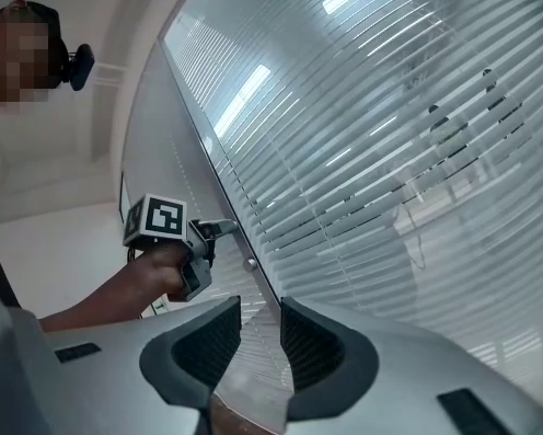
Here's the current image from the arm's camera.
Q: Compare the surface at (333, 191) with the surface at (233, 192): which one is closer to the camera?
A: surface at (333, 191)
Q: Distance from camera to the surface at (196, 207): does it exceed 60 cm?
A: No.
Q: Compute the depth of the surface at (255, 236) in camera coordinates. Report lengths in centimetres.
A: 33.3
